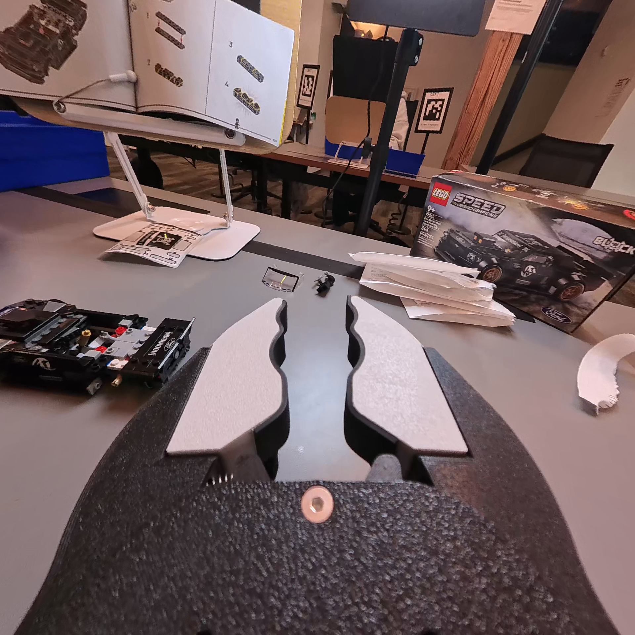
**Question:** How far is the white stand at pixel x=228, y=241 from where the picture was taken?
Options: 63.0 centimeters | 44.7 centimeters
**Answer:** 44.7 centimeters

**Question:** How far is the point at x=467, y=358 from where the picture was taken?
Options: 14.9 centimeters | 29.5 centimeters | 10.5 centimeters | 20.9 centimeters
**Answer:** 29.5 centimeters

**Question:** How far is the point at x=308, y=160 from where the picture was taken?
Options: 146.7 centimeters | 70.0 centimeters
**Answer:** 146.7 centimeters

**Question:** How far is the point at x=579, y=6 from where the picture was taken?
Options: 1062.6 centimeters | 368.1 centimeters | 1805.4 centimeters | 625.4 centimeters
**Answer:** 368.1 centimeters

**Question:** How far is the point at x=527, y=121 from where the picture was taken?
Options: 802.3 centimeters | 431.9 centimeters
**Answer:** 431.9 centimeters

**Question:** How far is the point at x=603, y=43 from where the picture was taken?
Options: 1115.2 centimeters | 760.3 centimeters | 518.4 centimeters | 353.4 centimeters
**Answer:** 353.4 centimeters

